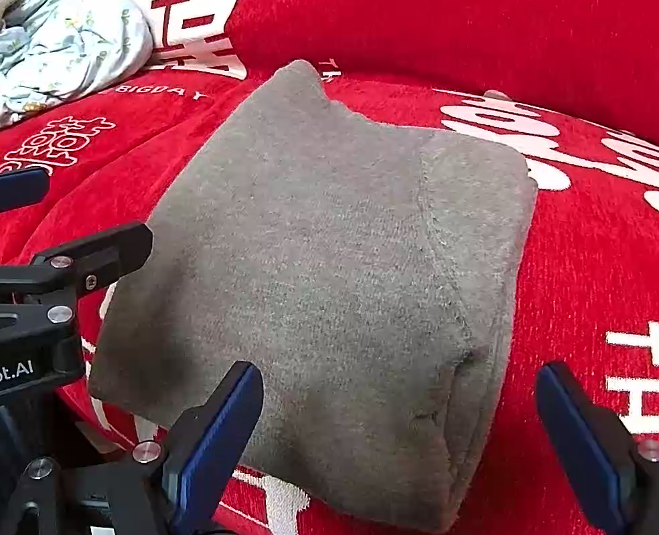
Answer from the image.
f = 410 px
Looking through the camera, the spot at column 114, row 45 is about 61.0cm away.
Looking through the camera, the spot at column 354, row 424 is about 14.9cm away.
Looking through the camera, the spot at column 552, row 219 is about 26.4cm away.
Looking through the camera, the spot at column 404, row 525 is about 12.8cm away.
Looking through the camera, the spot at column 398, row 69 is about 53.0cm away.
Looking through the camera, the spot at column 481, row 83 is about 48.4cm away.
